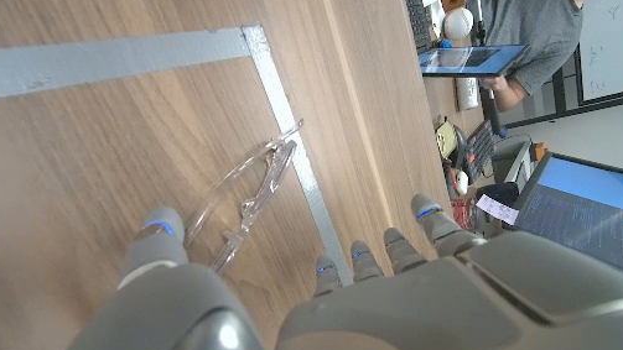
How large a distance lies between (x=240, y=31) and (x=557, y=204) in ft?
2.65

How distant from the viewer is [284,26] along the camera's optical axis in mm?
242

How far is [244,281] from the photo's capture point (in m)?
0.19

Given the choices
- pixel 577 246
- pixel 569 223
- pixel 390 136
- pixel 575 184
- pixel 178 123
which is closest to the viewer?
pixel 178 123

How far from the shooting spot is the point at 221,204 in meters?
0.18

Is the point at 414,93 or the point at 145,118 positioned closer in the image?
the point at 145,118

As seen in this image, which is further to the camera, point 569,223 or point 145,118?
point 569,223

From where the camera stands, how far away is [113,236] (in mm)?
140

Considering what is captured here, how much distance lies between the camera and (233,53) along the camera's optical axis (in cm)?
20.5

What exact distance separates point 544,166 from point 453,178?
1.195ft

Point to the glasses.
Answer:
(266,184)

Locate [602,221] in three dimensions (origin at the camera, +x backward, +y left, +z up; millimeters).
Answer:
(-610, -635, -97)

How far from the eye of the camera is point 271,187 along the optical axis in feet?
0.70

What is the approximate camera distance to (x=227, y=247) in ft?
0.59

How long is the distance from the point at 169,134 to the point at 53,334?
0.355 ft

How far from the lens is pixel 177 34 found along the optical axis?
0.18 meters

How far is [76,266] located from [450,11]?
3.315 feet

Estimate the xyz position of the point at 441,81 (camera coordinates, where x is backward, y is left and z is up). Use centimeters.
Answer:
(-80.6, -36.0, 23.6)
